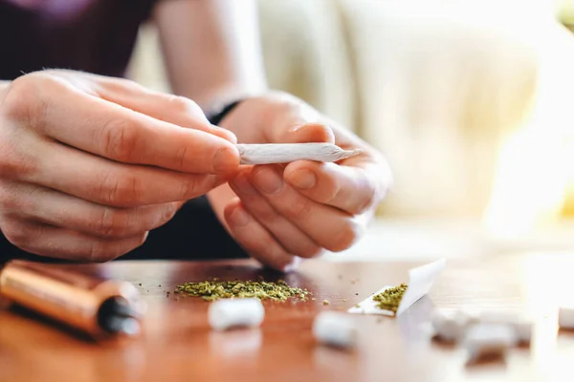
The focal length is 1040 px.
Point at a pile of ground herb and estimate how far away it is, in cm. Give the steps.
Position in the image: (242, 289)
Edges: (176, 288), (310, 292)
Size in the image = √((310 - 176)² + (292 - 288)²) = 134 px
Actual size ≈ 7.2 cm
Depth = focal length · actual size / size in the image = 1040 · 7.2 / 134 = 55.9 cm
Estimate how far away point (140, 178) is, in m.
0.54
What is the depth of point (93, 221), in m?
0.56
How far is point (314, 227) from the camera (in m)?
0.62
